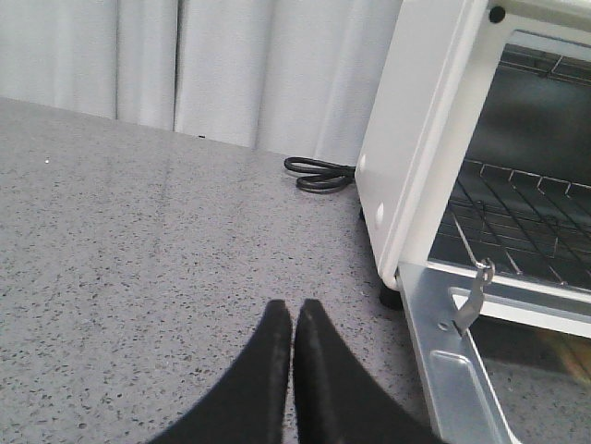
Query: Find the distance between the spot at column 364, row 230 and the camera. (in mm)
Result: 424 millimeters
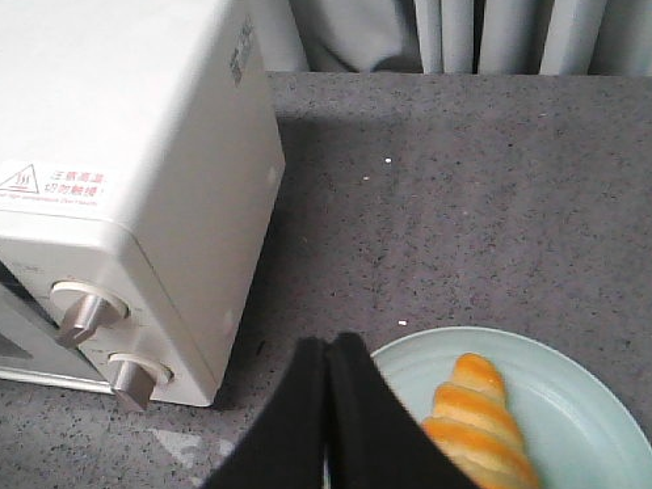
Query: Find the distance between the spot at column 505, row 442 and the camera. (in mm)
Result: 364 millimeters
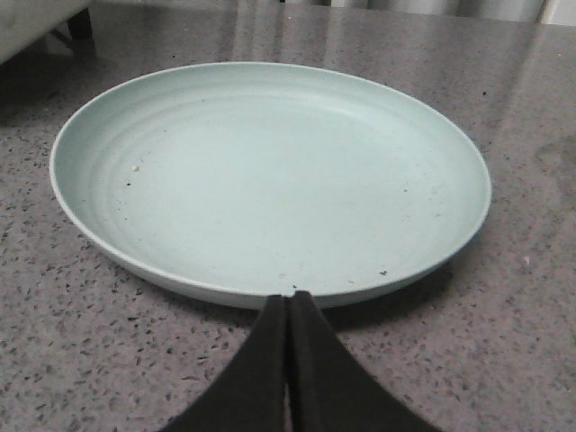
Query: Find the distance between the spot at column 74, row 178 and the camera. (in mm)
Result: 200 millimeters
